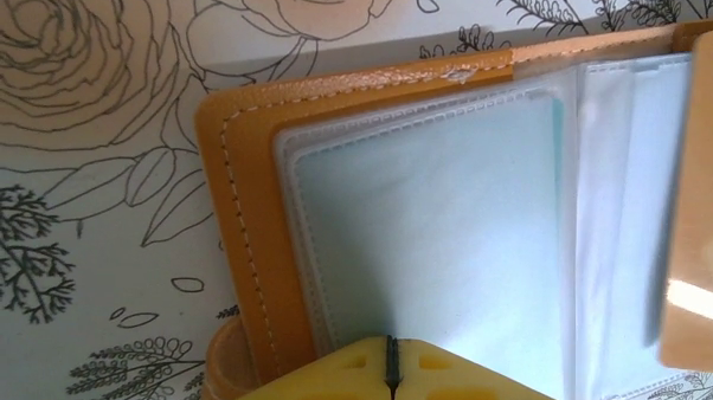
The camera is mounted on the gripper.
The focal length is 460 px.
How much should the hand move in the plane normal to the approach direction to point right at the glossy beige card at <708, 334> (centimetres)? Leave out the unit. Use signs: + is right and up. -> (9.0, -2.0)
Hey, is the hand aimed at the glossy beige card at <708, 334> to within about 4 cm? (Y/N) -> N
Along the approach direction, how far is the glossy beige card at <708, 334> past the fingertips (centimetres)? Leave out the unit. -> 3.0
